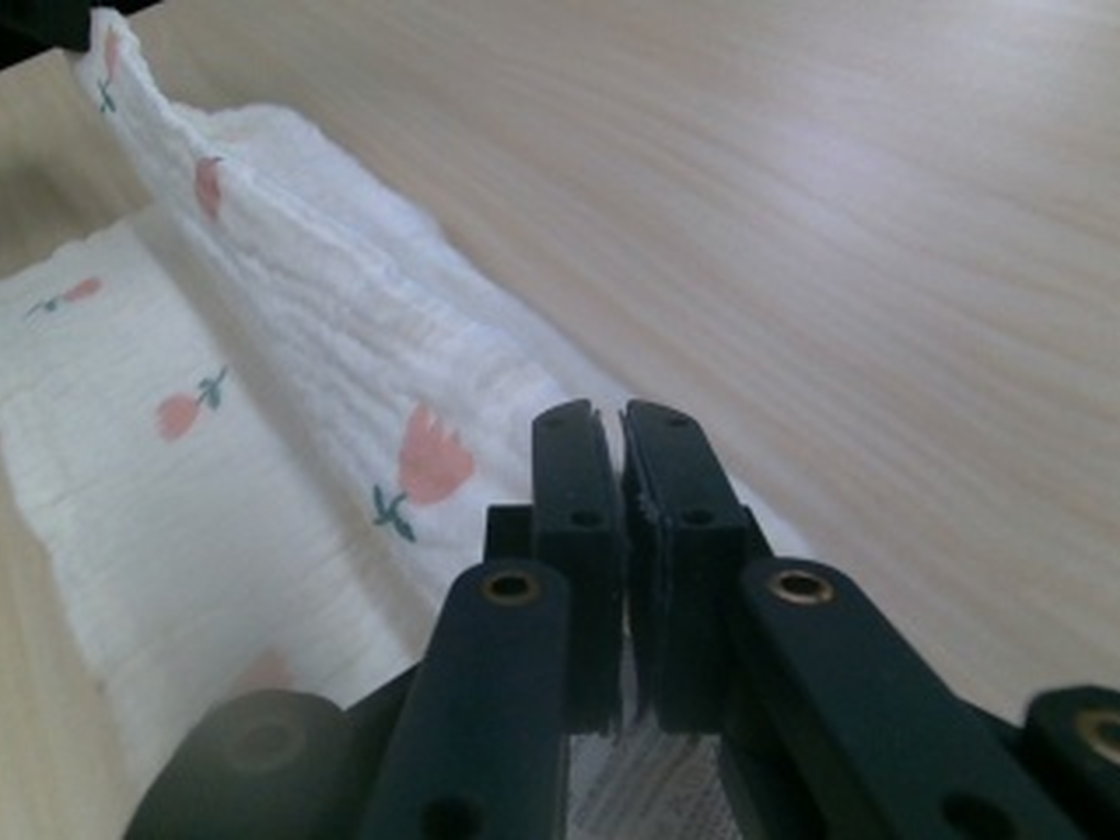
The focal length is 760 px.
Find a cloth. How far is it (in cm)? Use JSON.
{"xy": [260, 379], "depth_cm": 23.5}
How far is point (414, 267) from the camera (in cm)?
24.9
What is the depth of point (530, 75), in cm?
33.2
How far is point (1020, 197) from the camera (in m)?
0.228
